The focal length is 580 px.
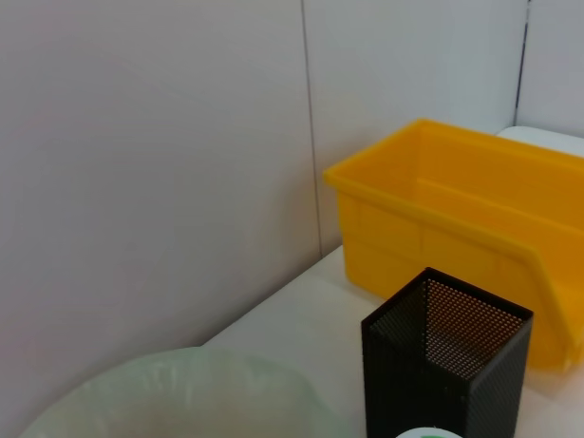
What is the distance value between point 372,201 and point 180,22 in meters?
0.193

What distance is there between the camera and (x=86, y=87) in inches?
13.97

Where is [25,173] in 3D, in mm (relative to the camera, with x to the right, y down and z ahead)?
(-157, -27, 343)

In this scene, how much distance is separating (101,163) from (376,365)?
216mm

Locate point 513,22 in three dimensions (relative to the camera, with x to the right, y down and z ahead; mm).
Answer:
(278, -248, 738)

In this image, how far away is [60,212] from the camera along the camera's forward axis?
0.367m

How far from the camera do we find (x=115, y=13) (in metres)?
0.354

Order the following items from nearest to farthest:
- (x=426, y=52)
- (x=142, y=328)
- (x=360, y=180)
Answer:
(x=142, y=328)
(x=360, y=180)
(x=426, y=52)

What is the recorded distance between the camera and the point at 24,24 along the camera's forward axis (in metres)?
0.318

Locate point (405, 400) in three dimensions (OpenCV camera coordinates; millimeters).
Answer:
(66, 105, 337)

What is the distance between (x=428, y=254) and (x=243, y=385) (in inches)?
6.67

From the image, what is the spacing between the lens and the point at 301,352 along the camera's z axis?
473mm

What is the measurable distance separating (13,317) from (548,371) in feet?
1.235

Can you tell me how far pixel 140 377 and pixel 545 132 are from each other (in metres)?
0.636

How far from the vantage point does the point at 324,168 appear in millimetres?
554

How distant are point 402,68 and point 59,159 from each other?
0.367 m

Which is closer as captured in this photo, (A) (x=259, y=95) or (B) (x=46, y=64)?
(B) (x=46, y=64)

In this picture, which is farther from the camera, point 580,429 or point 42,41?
point 580,429

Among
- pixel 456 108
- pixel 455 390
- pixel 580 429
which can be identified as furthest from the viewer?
pixel 456 108

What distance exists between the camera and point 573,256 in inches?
19.28

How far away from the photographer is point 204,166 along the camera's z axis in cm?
44.3

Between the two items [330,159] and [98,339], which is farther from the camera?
[330,159]

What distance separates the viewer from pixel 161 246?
17.22 inches
